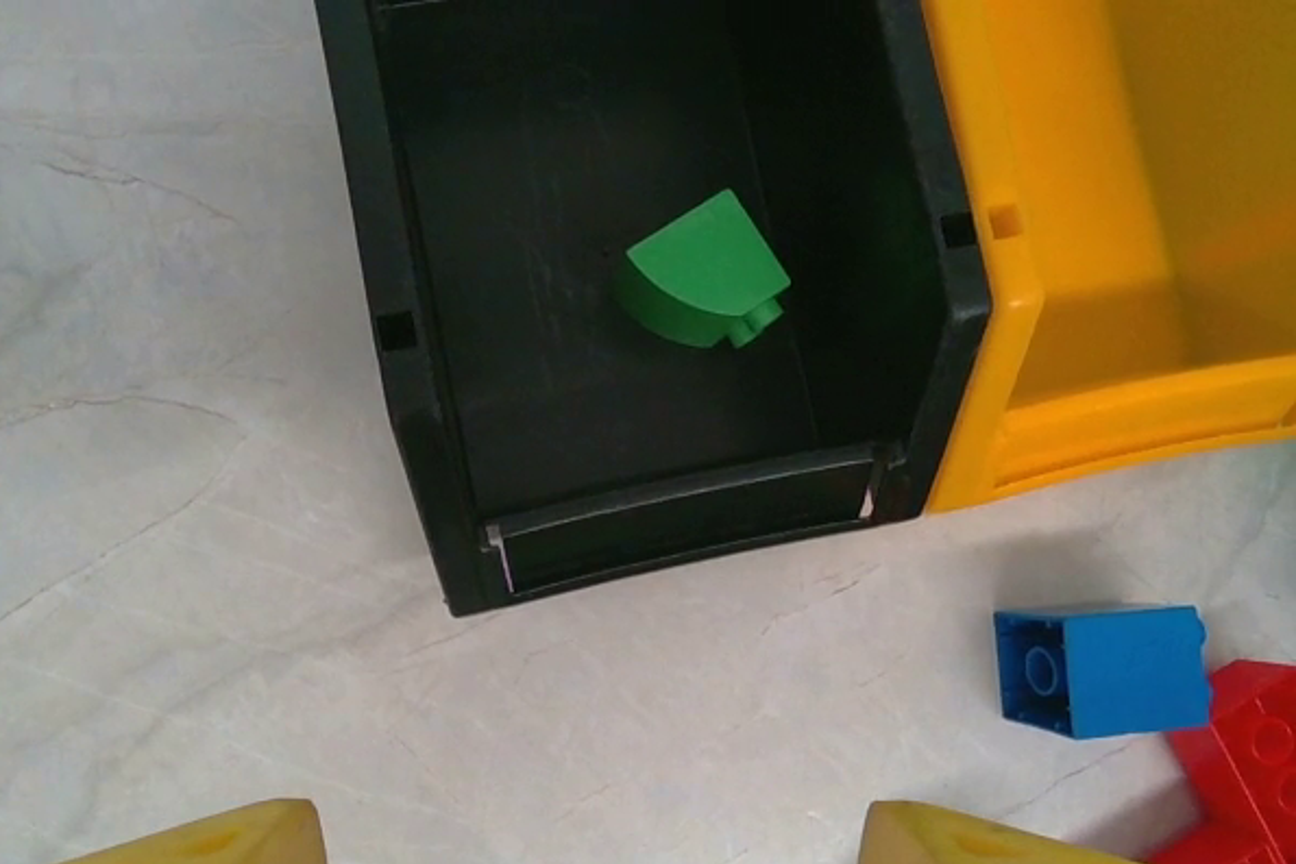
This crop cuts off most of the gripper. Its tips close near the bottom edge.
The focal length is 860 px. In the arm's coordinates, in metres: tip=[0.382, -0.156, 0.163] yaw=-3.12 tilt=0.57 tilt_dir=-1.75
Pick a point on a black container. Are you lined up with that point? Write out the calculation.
Black container: pixel (523, 136)
Going straight down, the gripper lands at: (523, 708)
Gap right in the image ≈ -0.001 m
Gap up in the image ≈ 0.158 m
Image right, in the arm's axes = (cos(yaw), sin(yaw)) = (cos(-3.12), sin(-3.12)) = (-1.000, -0.022)
Image up, in the arm's axes = (-sin(yaw), cos(yaw)) = (0.022, -1.000)
Move = gap right × image right + gap up × image up = -0.001 × (-1.000, -0.022) + 0.158 × (0.022, -1.000) = (0.004, -0.158) m
Target = tip + move = (0.382, -0.156) + (0.004, -0.158) = (0.386, -0.314) m
Distance to move = √(0.004² + (-0.158)²) = 0.158 m
Lined up (within 0.02 m)? 0.158 ≥ 0.02, so no
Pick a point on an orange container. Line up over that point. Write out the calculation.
Orange container: pixel (1125, 129)
Going straight down, the gripper lands at: (523, 708)
Gap right in the image ≈ 0.183 m
Gap up in the image ≈ 0.171 m
Image right, in the arm's axes = (cos(yaw), sin(yaw)) = (cos(-3.12), sin(-3.12)) = (-1.000, -0.022)
Image up, in the arm's axes = (-sin(yaw), cos(yaw)) = (0.022, -1.000)
Move = gap right × image right + gap up × image up = 0.183 × (-1.000, -0.022) + 0.171 × (0.022, -1.000) = (-0.179, -0.175) m
Target = tip + move = (0.382, -0.156) + (-0.179, -0.175) = (0.203, -0.331) m
Distance to move = √((-0.179)² + (-0.175)²) = 0.250 m
Lined up before the move (within 0.02 m)? 0.250 ≥ 0.02, so no
